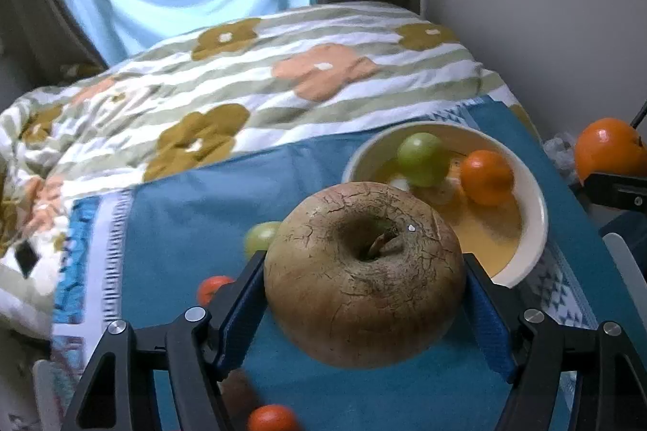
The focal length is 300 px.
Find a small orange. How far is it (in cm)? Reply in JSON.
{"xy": [487, 177], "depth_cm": 25.6}
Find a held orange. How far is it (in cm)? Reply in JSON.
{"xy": [610, 149], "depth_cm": 12.4}
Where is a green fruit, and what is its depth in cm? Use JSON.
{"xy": [420, 158], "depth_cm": 26.9}
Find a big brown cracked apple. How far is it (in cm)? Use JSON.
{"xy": [365, 274], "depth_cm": 8.1}
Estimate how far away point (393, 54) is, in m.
0.834
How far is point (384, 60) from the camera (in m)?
0.814
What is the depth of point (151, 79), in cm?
76.9
